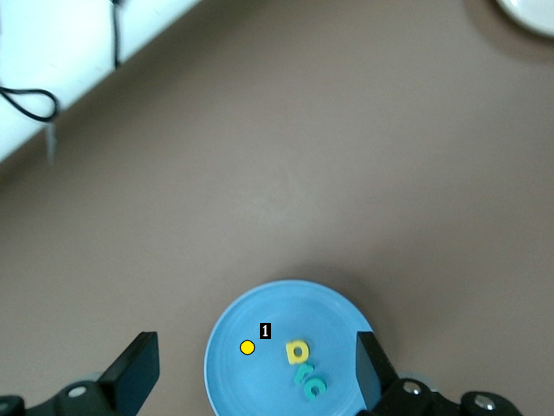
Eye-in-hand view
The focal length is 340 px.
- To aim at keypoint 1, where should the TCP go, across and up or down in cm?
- 2.8 cm left, then 11.5 cm down.
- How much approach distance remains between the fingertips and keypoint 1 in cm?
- 21.4 cm.
